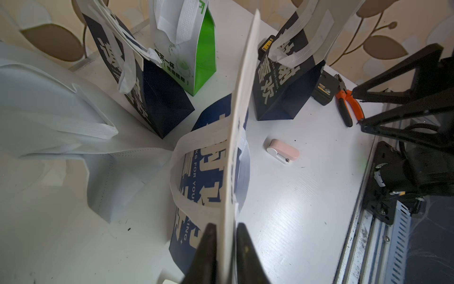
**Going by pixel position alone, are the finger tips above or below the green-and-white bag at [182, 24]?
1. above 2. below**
2

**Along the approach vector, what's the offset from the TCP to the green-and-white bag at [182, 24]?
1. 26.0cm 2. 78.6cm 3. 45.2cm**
1

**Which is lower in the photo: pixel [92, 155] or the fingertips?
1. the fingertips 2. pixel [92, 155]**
1

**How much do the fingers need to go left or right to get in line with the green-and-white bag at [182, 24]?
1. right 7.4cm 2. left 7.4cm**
2

